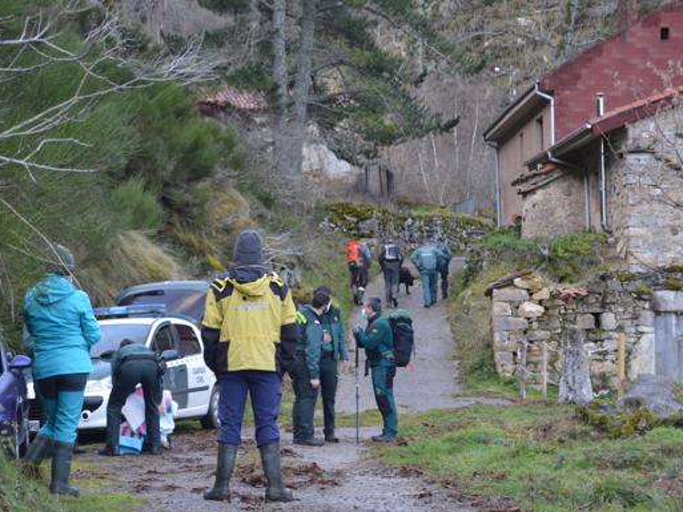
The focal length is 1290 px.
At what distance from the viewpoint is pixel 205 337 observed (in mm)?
9509

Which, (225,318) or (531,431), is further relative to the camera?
(531,431)

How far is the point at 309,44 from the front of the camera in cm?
3774

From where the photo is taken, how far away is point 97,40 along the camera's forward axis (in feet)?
34.3

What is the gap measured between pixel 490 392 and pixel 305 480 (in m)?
12.4

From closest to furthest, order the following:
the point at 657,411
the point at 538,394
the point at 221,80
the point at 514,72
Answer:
1. the point at 657,411
2. the point at 538,394
3. the point at 221,80
4. the point at 514,72

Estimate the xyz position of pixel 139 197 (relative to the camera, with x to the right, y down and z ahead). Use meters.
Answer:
(-3.54, -1.03, 22.48)

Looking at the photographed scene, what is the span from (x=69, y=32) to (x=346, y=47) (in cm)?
2430

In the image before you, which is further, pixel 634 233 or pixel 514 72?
pixel 514 72

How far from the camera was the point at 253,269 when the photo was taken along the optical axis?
9.43 metres

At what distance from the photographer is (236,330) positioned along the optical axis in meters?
9.33

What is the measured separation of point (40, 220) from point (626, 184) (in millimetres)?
17561

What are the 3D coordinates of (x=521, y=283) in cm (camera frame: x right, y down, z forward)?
(352, 55, 2528)

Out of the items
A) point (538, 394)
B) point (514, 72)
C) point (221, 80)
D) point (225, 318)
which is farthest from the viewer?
point (514, 72)

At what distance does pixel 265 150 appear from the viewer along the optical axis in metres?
36.4

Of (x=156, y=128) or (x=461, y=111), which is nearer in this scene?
(x=156, y=128)

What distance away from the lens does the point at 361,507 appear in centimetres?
954

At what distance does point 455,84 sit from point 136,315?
147 feet

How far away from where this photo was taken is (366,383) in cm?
2456

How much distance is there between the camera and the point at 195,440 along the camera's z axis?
15.6 meters

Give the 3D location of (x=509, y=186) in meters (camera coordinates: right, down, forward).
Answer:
(5.46, -2.25, 41.93)

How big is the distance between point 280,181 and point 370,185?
1920cm

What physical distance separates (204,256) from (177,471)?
14.9 meters
